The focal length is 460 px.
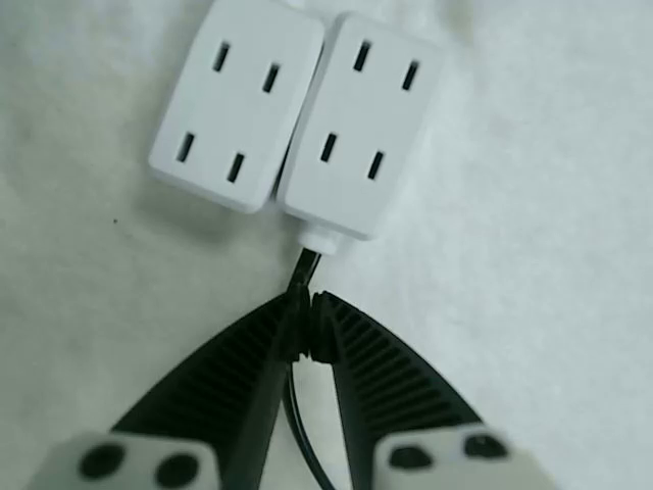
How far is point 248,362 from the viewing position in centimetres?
10.0

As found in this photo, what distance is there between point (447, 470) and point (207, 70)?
0.09 metres

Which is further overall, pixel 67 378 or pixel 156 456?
pixel 67 378

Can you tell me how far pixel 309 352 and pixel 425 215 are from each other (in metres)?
0.05

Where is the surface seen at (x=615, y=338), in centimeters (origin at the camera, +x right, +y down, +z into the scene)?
(9.0, 3.0, 14.1)

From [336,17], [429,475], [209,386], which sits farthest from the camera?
[336,17]

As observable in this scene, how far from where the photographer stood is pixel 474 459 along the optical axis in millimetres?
70

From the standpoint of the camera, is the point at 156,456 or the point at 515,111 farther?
the point at 515,111

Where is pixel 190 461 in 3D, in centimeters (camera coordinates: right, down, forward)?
(-2.0, 3.4, 7.0)

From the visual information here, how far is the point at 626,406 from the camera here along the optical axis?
0.476 ft

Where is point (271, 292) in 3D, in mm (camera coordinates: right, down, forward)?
(-14, 16, 134)

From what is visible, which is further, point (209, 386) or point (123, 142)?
point (123, 142)

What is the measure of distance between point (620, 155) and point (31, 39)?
0.16 m

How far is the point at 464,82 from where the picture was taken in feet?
0.42

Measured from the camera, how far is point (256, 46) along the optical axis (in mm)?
106

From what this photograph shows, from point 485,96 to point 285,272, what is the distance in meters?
0.07

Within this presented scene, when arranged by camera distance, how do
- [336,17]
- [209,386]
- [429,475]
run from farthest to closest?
1. [336,17]
2. [209,386]
3. [429,475]

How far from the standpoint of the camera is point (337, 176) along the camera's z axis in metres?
0.11

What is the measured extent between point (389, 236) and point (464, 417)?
60 mm

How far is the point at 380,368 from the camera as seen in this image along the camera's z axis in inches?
3.85

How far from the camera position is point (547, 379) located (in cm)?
14.2

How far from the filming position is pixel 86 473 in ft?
0.22

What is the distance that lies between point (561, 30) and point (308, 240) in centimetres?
8.9
